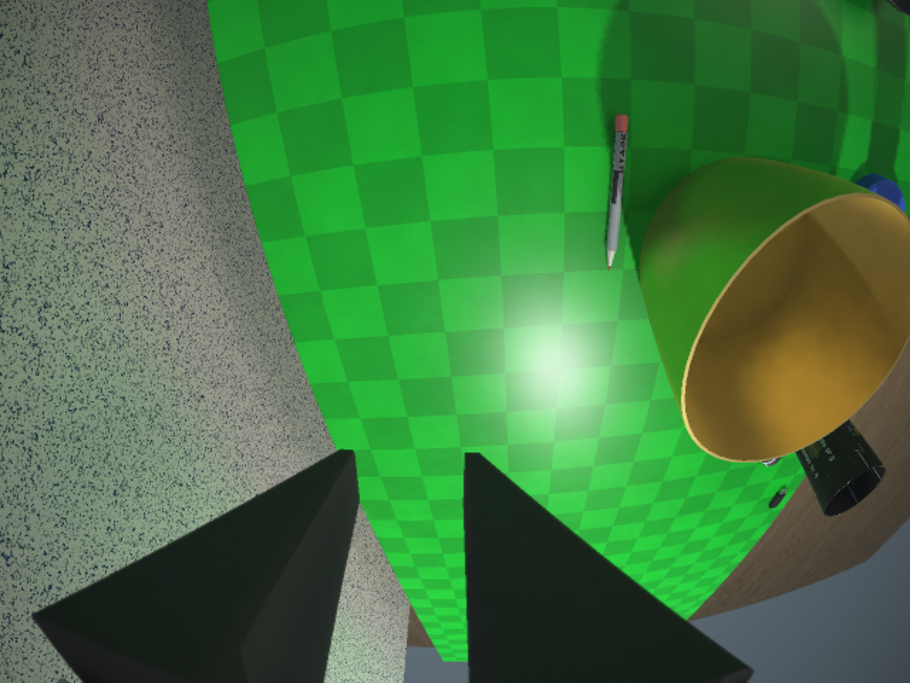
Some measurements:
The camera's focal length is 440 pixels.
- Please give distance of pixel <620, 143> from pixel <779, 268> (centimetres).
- 19.9 centimetres.
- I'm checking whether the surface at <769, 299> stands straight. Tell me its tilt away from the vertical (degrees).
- 90°.
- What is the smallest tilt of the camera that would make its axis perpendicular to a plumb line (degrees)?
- 54°.
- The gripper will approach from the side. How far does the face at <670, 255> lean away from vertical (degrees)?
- 8°.
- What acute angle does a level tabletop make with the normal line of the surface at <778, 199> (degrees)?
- 4°.
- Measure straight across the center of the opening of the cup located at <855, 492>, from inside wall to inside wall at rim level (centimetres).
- 9.2 centimetres.
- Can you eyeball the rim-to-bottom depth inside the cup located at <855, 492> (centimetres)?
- 11.5 centimetres.
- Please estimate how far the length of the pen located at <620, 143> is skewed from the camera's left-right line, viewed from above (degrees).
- 86°.
